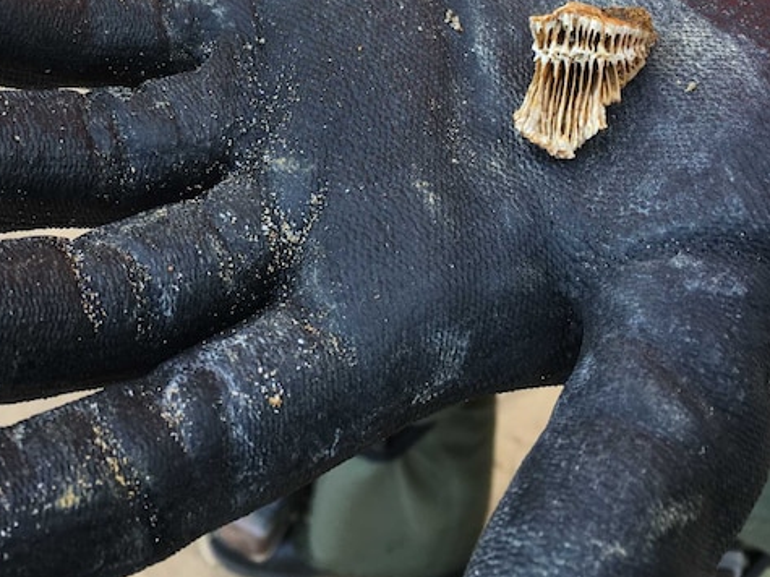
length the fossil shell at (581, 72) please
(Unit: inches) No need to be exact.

1 inch

